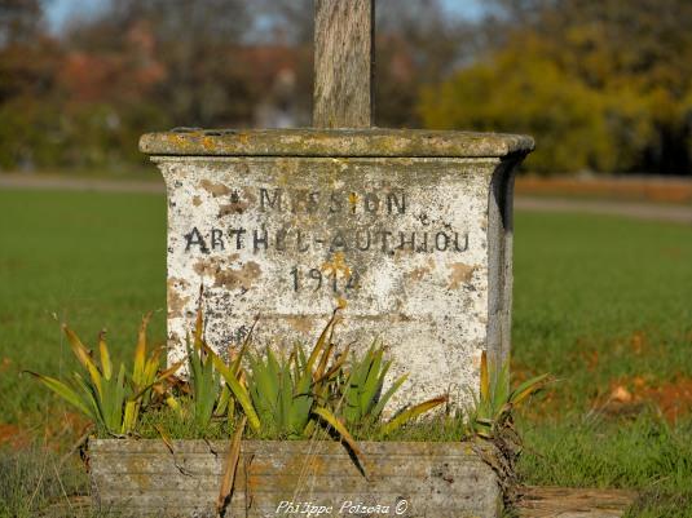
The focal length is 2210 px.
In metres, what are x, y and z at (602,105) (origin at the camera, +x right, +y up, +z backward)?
(7.57, 4.55, -65.42)

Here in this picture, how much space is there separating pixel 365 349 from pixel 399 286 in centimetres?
27

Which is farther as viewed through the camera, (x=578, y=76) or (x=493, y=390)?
(x=578, y=76)

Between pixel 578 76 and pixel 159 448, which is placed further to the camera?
pixel 578 76

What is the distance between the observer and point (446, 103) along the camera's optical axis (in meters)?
66.1

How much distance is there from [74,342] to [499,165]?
1.64 meters

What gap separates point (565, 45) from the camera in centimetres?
6998

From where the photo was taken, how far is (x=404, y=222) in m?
7.97

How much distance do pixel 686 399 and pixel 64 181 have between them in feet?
218

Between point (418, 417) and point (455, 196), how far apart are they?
84 cm

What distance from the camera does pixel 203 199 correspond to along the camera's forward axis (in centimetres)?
800

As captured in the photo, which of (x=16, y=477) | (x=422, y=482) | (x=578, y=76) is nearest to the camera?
(x=422, y=482)

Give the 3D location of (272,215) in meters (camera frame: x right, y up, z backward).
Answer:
(-0.27, 0.16, -8.02)

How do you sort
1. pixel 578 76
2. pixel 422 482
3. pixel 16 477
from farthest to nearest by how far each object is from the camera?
pixel 578 76, pixel 16 477, pixel 422 482

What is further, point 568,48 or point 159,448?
point 568,48

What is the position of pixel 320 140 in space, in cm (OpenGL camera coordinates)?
(-9, 42, -780)

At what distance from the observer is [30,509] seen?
26.0 feet

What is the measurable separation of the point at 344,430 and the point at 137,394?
85 cm

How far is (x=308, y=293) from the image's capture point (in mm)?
8067

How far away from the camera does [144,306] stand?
20.0m

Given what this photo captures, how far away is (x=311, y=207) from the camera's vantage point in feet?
26.2

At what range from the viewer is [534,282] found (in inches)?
958

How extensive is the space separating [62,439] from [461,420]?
3.53 m
